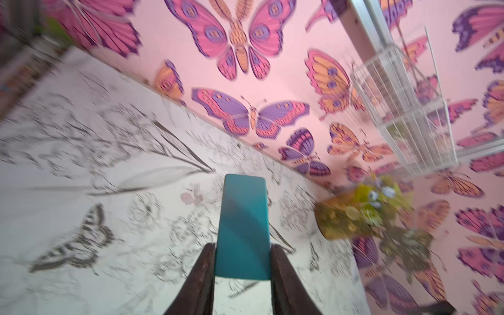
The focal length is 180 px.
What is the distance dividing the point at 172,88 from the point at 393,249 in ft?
2.554

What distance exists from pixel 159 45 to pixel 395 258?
84.9 cm

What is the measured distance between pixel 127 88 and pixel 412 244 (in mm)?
839

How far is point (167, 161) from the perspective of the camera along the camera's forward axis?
37.2 centimetres

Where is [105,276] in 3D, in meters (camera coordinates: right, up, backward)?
(-0.190, -0.158, -0.242)

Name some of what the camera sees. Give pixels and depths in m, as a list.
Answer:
- teal triangular wooden wedge [243, 218]: 0.104 m

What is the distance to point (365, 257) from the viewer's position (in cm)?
81.1

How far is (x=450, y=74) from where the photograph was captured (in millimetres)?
436

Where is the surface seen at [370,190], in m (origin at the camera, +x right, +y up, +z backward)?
(0.430, -0.113, -0.598)

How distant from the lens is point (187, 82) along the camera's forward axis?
0.435 metres

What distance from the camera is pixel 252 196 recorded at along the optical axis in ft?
0.371

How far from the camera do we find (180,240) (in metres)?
0.327

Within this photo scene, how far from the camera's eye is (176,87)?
444mm

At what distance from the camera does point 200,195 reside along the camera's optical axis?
39.3 centimetres

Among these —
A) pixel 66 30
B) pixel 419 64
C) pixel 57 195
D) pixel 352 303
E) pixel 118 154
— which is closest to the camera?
pixel 57 195

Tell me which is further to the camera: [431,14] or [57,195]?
[431,14]

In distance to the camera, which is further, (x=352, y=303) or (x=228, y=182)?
(x=352, y=303)

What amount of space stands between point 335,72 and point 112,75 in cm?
49.6
